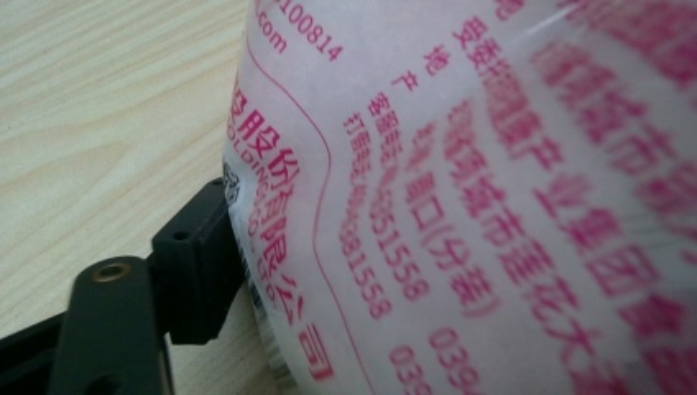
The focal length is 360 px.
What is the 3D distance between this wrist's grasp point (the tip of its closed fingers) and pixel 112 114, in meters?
0.102

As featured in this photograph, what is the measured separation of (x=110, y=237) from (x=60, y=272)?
0.052 ft

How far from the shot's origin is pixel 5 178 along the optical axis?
0.381 ft

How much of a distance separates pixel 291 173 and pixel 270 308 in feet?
0.094

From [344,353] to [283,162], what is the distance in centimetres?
3.9

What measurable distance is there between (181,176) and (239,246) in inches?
1.88

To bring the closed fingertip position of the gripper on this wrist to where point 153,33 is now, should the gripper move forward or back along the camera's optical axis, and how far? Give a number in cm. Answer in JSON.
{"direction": "forward", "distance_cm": 3.5}

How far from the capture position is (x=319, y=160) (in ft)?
0.233

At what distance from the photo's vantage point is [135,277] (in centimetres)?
6.8

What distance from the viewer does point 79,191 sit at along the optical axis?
0.374 ft

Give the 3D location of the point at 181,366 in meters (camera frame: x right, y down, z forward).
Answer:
(-0.043, 0.044, 0.092)

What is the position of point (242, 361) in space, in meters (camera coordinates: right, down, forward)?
(-0.028, 0.042, 0.092)

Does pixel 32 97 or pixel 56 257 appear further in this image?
pixel 32 97

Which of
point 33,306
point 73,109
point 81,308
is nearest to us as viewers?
point 81,308

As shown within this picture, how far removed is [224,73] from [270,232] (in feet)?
0.292

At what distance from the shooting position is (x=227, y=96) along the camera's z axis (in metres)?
0.132

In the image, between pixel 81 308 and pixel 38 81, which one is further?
pixel 38 81

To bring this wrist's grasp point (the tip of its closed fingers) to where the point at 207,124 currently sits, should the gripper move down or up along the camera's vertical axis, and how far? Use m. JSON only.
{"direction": "up", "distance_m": 0.028}

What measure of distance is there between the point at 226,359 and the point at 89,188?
0.237 ft

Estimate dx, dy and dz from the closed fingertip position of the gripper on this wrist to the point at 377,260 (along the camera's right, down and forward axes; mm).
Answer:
(-5, 8, -54)

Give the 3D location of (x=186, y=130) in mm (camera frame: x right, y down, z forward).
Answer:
(-57, -24, 125)

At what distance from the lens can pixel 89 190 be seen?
11.4cm

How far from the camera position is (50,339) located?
61 millimetres

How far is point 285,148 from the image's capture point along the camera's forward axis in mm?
74

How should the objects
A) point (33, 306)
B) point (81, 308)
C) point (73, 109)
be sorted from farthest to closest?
point (73, 109)
point (33, 306)
point (81, 308)

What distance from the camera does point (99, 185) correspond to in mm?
115
